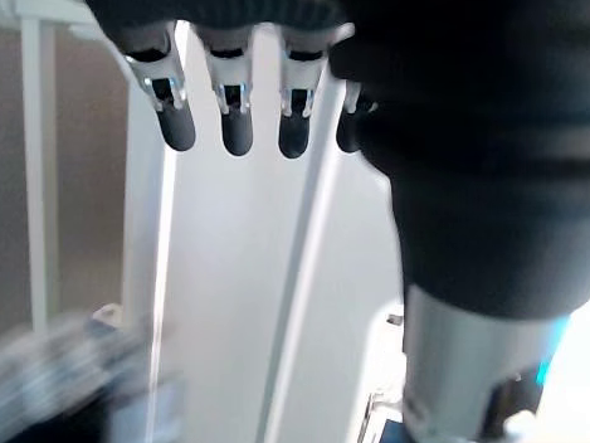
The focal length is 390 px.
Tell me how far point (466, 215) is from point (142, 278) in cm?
32.1

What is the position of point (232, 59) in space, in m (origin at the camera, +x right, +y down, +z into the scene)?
(-0.022, -0.053, 0.140)

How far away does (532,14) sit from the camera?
0.138ft

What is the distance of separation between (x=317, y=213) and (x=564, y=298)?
0.737 ft

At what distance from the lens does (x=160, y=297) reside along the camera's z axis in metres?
0.320

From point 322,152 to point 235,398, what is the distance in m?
0.209

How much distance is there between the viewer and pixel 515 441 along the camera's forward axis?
0.207 ft

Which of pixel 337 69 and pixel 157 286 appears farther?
pixel 157 286

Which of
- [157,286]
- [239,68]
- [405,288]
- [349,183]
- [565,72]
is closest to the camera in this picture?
[565,72]

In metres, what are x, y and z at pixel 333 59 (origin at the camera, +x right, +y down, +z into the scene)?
(0.006, -0.024, 0.063)

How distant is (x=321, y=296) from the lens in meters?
0.284

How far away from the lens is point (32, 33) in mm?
526

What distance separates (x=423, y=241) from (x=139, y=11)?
65 mm

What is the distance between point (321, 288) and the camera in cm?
28.3

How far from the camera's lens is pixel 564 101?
4.4cm

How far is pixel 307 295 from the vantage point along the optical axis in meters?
0.285

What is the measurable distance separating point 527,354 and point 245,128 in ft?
0.479

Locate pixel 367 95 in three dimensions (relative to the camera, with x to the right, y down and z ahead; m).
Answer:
(0.010, -0.018, 0.060)

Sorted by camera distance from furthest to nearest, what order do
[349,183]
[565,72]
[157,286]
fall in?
1. [157,286]
2. [349,183]
3. [565,72]

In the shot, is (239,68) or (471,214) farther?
(239,68)

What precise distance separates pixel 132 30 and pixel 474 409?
3.94 inches

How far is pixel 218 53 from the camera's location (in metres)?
0.137

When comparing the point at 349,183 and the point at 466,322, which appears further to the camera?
the point at 349,183
